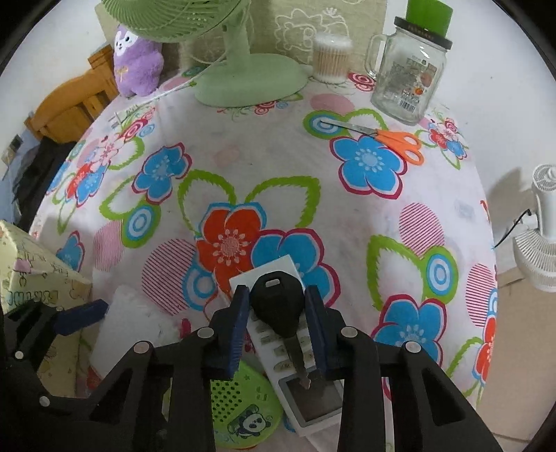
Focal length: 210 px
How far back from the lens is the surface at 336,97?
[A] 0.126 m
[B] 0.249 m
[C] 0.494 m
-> [B]
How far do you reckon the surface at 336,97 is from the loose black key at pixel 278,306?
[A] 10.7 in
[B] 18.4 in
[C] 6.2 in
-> [A]
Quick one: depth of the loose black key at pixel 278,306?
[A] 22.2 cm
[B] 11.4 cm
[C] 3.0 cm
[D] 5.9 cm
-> [B]
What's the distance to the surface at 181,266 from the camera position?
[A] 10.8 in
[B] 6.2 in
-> [B]
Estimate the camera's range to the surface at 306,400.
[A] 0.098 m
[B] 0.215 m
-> [A]
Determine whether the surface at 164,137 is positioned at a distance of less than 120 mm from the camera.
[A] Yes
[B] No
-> [B]
